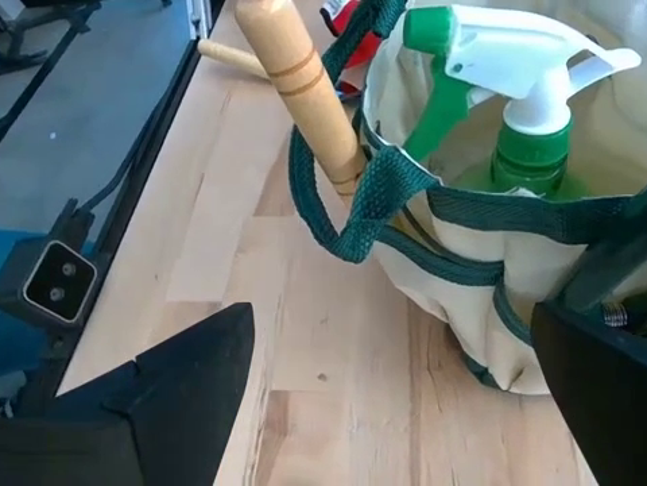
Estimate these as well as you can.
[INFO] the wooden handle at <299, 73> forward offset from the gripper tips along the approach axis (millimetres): 29
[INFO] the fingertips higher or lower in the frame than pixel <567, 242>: lower
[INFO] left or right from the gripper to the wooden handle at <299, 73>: left
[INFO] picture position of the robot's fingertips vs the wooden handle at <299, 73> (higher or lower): lower
